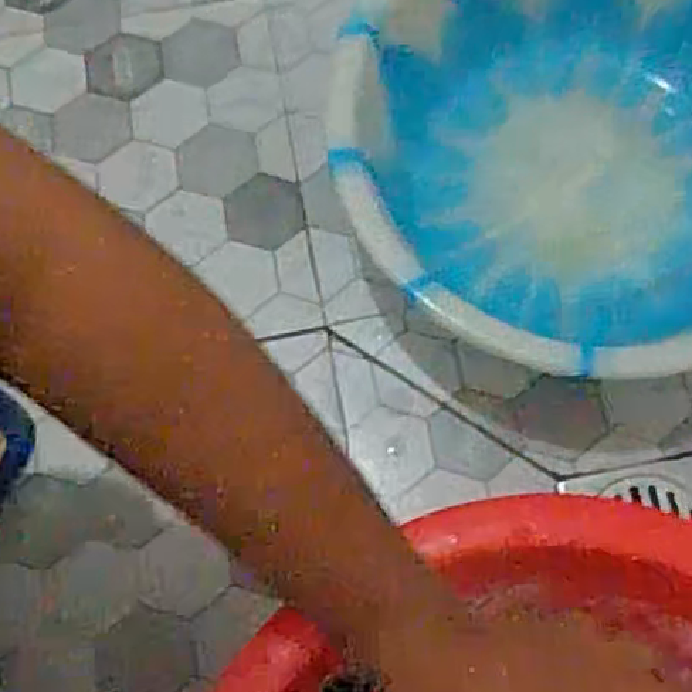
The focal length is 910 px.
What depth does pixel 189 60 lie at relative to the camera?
74.6 centimetres

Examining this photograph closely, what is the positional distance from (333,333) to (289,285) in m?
0.052

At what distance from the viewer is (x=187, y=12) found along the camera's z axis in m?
0.757

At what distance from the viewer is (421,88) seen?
685mm

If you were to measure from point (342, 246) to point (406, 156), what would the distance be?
8.5 centimetres

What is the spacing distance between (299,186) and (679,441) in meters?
0.333

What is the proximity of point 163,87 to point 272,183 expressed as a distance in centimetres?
12.9

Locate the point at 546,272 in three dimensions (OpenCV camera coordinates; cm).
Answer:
(14.6, -5.3, 64.8)

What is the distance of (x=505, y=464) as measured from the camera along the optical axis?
61.6 centimetres

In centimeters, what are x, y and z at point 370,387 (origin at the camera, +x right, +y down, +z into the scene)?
(1.9, 2.9, 64.7)

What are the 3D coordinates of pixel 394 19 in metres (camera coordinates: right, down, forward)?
(0.038, -0.244, 0.674)

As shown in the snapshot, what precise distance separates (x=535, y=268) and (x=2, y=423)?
1.274ft

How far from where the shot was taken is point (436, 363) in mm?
638

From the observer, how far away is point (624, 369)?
51.8cm

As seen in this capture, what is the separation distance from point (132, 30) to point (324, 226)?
245 mm

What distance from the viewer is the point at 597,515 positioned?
491mm

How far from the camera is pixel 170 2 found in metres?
0.765

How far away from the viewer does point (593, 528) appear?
0.491 m
